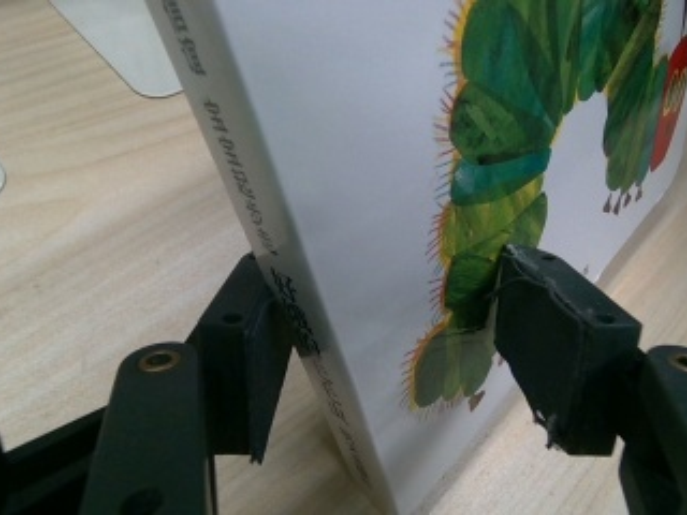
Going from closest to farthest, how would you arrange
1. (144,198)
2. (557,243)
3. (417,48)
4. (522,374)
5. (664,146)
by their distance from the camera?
(417,48) < (522,374) < (557,243) < (144,198) < (664,146)

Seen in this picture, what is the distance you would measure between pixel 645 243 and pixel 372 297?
165 millimetres

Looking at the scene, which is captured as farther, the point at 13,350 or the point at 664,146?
the point at 664,146

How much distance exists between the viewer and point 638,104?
13.8 centimetres

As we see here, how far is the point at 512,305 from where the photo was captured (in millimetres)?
90

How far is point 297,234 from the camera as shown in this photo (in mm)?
61

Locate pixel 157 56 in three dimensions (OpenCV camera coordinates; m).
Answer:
(-0.076, -0.082, 0.192)

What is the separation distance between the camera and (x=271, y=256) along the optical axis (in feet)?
0.225

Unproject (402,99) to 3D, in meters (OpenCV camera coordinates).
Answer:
(0.008, -0.022, 0.066)

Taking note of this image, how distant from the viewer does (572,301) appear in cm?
7.4

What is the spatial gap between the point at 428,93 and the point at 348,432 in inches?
2.44

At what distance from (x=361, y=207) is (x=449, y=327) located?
0.036m

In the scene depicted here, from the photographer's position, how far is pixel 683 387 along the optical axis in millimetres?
57

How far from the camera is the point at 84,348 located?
0.415 feet

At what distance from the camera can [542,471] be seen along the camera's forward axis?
0.129 m

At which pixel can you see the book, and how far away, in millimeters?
[366,162], 64 millimeters

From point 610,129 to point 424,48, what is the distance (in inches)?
3.39

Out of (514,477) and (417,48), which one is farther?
(514,477)
